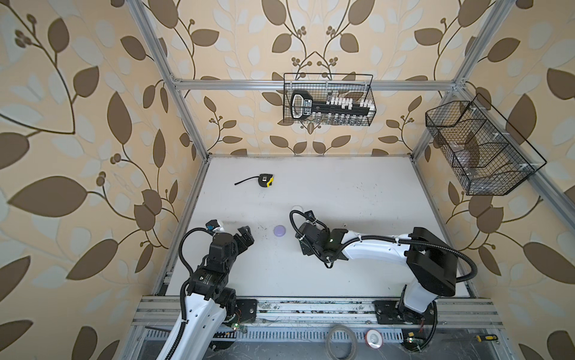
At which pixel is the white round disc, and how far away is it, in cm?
(374, 338), 70.0 cm
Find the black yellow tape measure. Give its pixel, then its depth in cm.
(264, 180), 108.0 cm
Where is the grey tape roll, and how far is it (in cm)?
(331, 331), 72.7 cm
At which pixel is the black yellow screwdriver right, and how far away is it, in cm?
(488, 337), 69.4 cm
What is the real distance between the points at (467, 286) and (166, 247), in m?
1.19
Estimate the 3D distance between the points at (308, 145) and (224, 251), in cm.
76.5
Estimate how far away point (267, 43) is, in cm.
82.7
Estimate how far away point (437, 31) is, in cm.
79.0
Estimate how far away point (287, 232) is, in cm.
94.3
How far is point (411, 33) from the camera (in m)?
0.80
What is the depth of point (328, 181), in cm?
110.6
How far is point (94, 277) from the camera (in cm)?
59.8
